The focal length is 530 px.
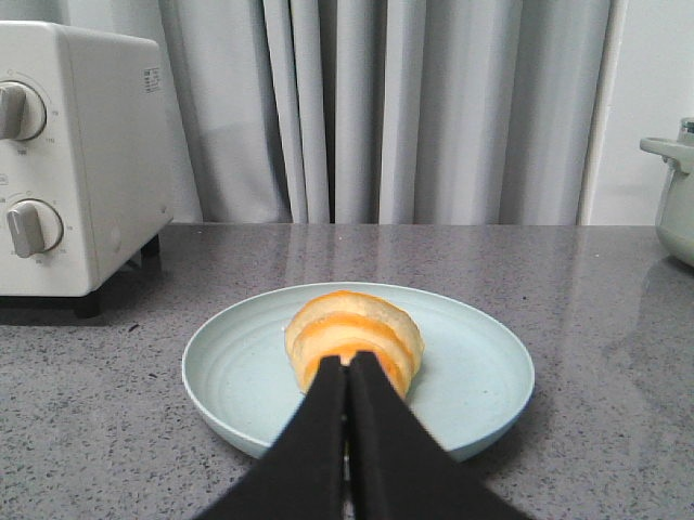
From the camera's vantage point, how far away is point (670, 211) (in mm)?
531

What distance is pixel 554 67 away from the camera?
2.188 ft

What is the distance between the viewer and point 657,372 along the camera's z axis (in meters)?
0.35

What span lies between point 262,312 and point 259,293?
3.40 inches

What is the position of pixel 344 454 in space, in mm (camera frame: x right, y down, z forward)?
(-1, 30, 78)

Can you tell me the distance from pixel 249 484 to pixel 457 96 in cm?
66.5

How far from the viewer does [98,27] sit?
61.1 centimetres

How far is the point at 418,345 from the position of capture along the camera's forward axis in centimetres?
31.7

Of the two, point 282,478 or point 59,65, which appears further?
point 59,65

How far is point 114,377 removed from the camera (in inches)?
12.95

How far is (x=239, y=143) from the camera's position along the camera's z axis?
68.2 centimetres

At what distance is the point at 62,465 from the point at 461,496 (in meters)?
0.26

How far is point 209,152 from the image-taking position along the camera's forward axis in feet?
2.26

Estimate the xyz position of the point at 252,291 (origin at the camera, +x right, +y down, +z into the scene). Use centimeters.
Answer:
(-8.7, 3.8, 46.6)

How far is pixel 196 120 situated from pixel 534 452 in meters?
0.57

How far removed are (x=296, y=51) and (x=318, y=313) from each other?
1.394 ft

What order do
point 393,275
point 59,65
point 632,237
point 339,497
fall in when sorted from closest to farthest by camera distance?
1. point 339,497
2. point 59,65
3. point 393,275
4. point 632,237

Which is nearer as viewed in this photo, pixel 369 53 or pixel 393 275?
pixel 393 275

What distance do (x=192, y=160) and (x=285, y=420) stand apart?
489 mm

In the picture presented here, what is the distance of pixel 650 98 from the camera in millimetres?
660

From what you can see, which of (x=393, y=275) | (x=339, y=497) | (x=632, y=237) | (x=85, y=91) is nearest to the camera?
(x=339, y=497)

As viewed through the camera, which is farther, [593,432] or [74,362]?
[74,362]

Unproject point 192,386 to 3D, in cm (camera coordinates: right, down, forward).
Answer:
(-8.2, 7.1, 27.6)
